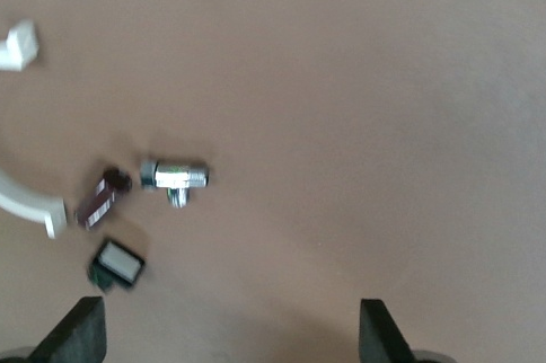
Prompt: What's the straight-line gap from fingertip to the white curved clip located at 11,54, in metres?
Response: 0.285 metres

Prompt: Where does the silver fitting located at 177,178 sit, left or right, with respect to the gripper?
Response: left

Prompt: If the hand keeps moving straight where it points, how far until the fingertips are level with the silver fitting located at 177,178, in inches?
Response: 8.5 inches

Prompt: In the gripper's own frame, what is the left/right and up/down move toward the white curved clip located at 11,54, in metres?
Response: 0.180 metres to the left, 0.126 metres up

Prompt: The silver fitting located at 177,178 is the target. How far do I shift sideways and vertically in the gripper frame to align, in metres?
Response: 0.061 metres to the left, 0.026 metres up

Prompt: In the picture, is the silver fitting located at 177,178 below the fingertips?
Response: no

